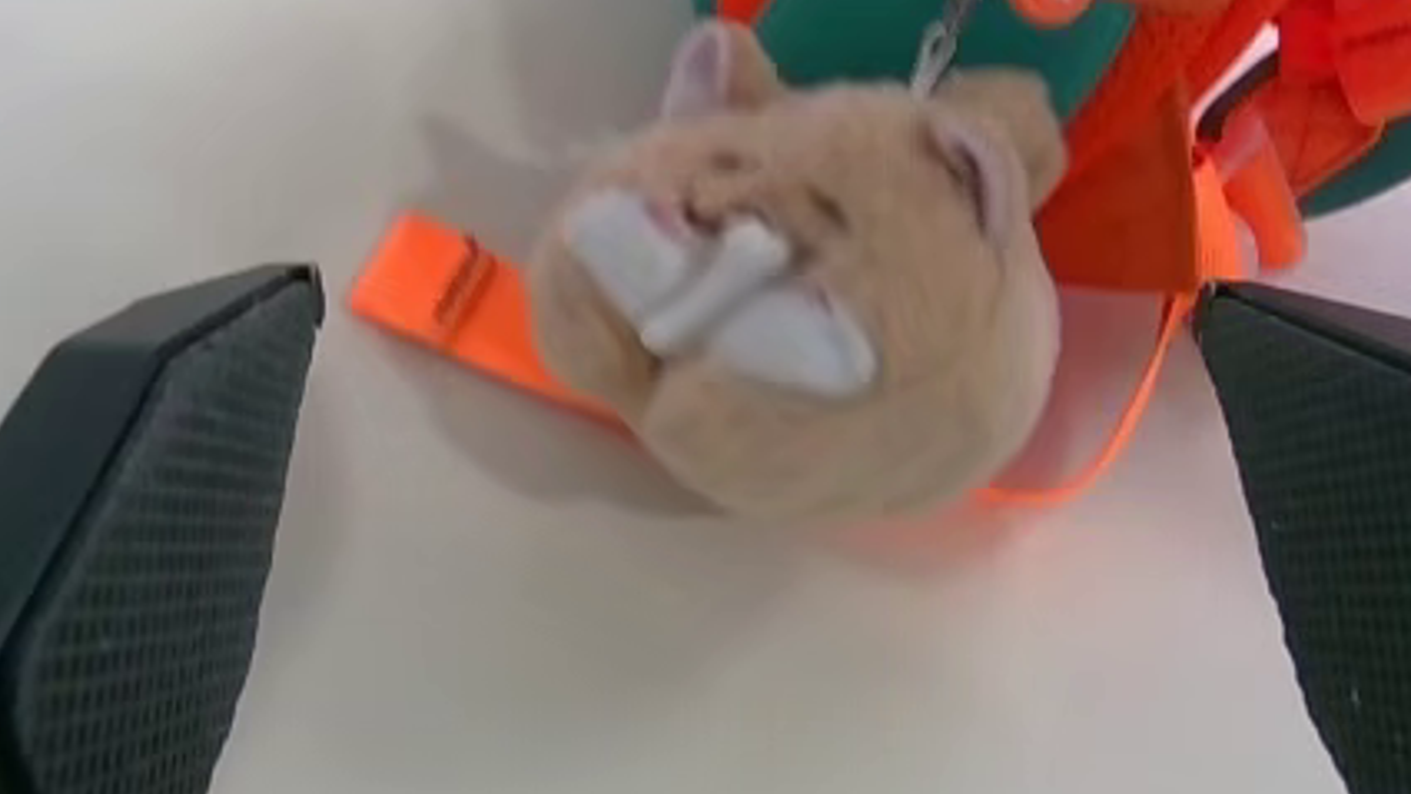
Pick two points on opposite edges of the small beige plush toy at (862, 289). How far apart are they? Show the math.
True span ≈ 6.6 cm
Edge pixels: (544, 237), (1055, 322)
Span in pixels = sqrt((1055 - 544)^2 + (322 - 237)^2) = 518 px
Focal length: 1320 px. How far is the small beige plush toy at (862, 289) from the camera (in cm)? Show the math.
Depth = focal length * true span / span in pixels = 1320 * 6.6 / 518 = 16.8 cm
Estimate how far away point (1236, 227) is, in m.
0.28
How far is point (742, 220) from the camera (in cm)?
15.5
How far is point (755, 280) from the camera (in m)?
0.15
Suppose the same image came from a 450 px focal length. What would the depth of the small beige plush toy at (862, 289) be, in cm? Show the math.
Depth = focal length * true span / span in pixels = 450 * 6.6 / 518 = 5.7 cm
